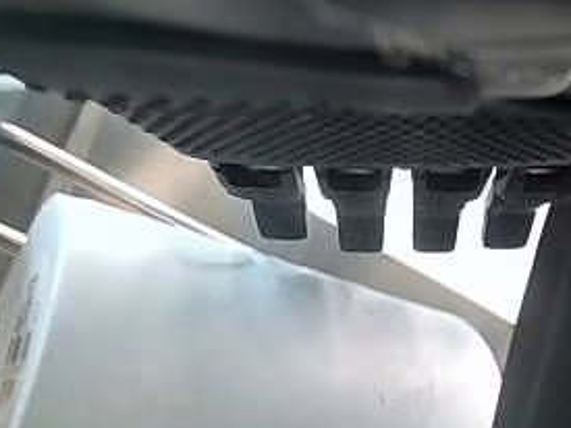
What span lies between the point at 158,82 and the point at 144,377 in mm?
63

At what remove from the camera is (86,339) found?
10.5 centimetres

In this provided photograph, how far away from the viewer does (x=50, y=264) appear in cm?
11.4

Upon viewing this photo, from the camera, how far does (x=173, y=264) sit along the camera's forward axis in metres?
0.118

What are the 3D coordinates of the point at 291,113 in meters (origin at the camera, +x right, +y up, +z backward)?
(0.001, 0.011, -0.071)

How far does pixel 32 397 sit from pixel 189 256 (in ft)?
0.119

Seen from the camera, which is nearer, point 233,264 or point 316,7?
point 316,7

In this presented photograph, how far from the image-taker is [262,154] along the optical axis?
0.276ft

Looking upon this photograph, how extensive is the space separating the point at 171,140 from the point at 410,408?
0.076 m

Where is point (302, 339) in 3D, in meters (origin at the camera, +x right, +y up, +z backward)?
(0.003, -0.025, -0.121)

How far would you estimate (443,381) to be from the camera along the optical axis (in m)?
0.130

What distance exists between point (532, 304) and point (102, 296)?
0.071 m

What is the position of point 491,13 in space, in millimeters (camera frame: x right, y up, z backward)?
(16, 15, -48)

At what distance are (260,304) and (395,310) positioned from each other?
3.4cm

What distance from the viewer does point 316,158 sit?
0.270ft

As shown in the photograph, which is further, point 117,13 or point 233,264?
point 233,264

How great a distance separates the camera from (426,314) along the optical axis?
0.142 meters

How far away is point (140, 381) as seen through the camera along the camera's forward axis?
0.350 ft

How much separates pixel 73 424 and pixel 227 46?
7.2cm

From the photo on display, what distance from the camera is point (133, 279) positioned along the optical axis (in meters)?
0.113
